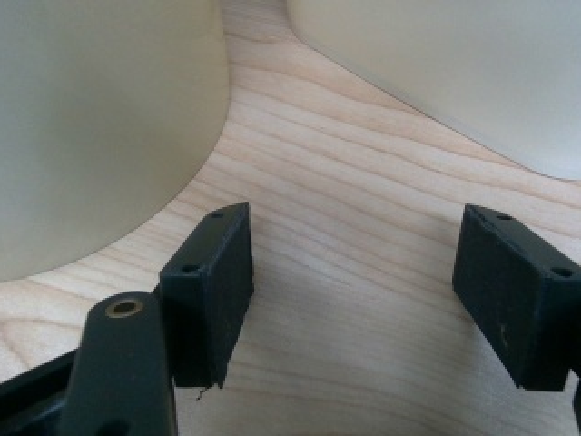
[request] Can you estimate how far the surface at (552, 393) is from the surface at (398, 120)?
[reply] Approximately 9.1 cm
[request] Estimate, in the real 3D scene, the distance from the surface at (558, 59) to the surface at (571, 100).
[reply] Approximately 1.2 cm
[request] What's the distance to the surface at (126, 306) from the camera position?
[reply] Approximately 6.7 cm
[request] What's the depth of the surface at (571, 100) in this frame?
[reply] Approximately 9.8 cm
